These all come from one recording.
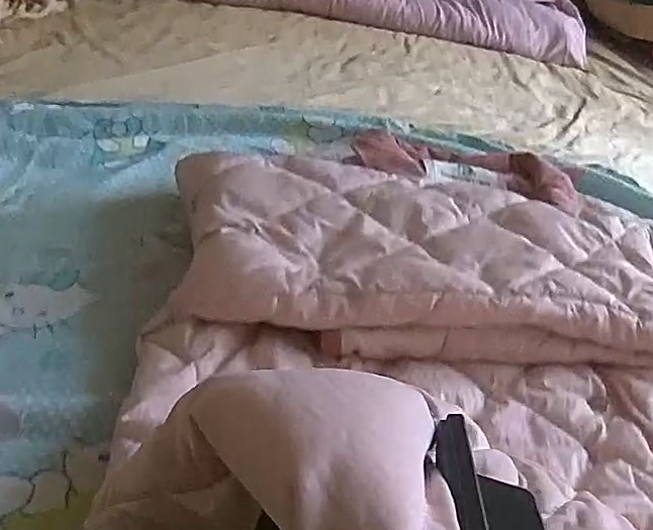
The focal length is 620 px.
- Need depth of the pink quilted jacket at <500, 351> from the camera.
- The depth is 366 millimetres.
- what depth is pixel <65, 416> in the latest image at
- That's 305 millimetres.
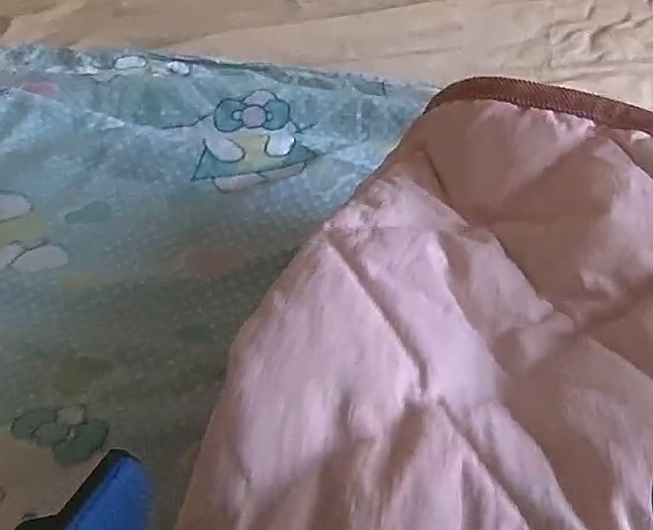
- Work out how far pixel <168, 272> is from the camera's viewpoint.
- Roughly 301 millimetres from the viewpoint.
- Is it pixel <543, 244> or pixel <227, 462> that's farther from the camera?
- That would be pixel <543, 244>.
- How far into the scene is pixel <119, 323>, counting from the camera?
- 275 millimetres from the camera.
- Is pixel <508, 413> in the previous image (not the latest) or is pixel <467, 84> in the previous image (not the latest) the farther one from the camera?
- My answer is pixel <467, 84> in the previous image (not the latest).
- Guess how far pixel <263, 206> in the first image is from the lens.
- Around 408 millimetres.
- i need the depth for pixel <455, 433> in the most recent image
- 146 millimetres.
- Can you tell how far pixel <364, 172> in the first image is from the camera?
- Around 466 millimetres.
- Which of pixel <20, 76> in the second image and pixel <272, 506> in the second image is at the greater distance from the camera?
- The farther one is pixel <20, 76> in the second image.
